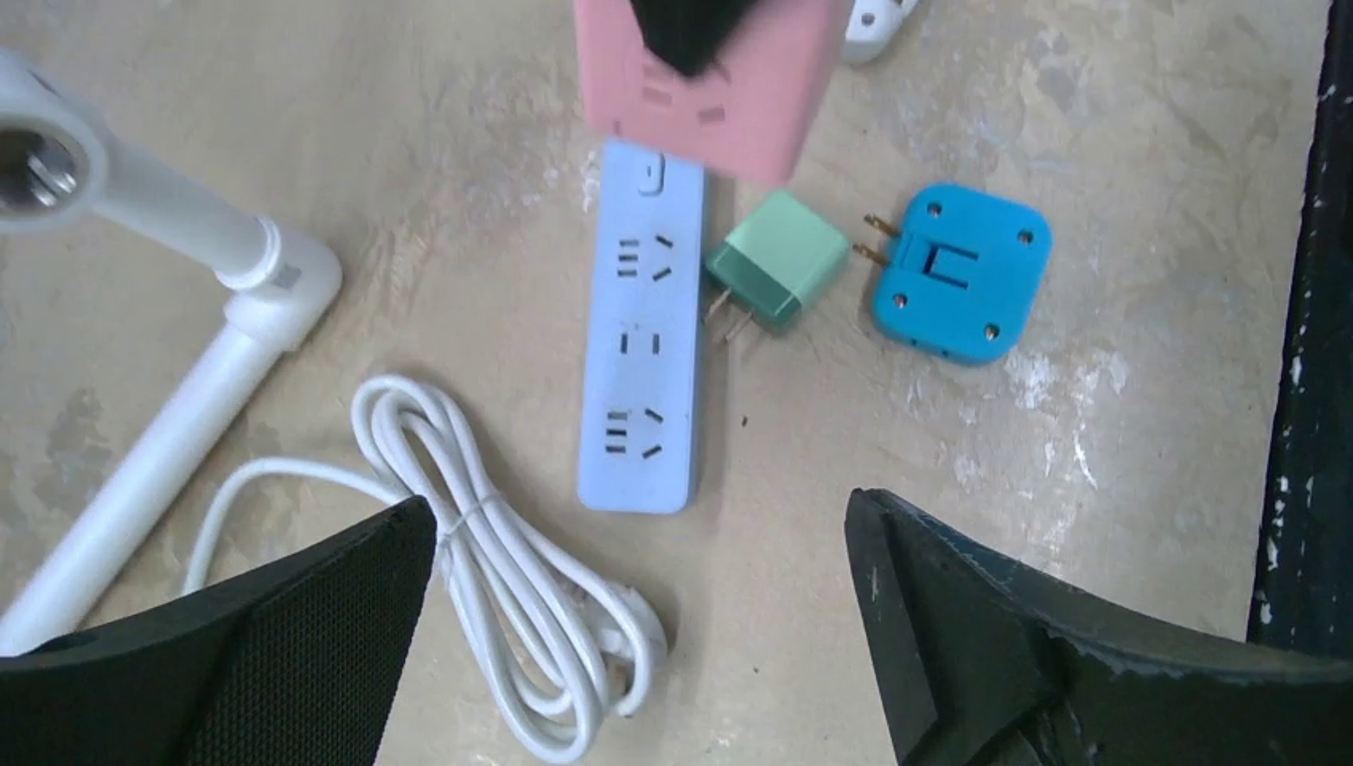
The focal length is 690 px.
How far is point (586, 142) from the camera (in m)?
0.32
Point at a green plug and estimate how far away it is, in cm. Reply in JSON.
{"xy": [777, 262], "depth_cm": 26.7}
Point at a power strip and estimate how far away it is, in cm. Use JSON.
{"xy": [635, 446], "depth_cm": 26.2}
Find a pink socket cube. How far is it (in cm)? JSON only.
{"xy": [729, 120], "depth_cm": 16.3}
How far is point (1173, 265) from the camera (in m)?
0.27
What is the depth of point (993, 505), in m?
0.26
